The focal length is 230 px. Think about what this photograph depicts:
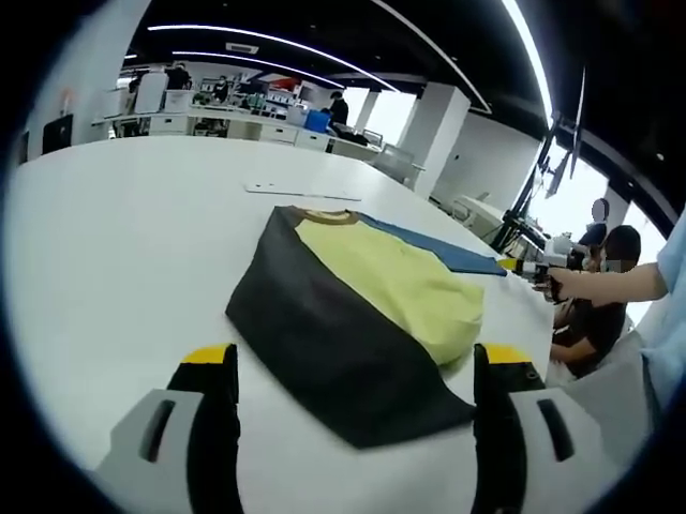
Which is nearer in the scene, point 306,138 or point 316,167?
point 316,167

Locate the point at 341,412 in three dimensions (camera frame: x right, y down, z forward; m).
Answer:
(-0.009, 0.119, 0.135)

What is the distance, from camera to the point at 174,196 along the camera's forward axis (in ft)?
0.944

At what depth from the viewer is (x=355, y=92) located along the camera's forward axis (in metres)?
5.681

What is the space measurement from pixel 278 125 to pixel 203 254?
2221mm

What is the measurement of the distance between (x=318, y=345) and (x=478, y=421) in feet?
0.440

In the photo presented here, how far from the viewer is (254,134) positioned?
2.075 m

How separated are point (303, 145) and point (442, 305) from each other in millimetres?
2414

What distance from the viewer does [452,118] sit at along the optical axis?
365.7cm

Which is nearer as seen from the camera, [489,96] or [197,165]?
[197,165]

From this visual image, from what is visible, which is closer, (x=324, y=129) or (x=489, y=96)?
(x=324, y=129)

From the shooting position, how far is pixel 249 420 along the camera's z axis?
10.8 cm

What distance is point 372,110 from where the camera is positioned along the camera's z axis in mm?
5417

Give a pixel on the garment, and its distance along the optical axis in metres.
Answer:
(353, 320), 0.198 metres

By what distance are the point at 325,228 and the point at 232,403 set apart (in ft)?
1.021

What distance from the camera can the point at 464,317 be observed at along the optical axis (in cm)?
22.4

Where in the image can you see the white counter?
(117,280)

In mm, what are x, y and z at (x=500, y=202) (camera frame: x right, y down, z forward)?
(3076, -1017, 3954)

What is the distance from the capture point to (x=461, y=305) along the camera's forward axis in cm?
25.9
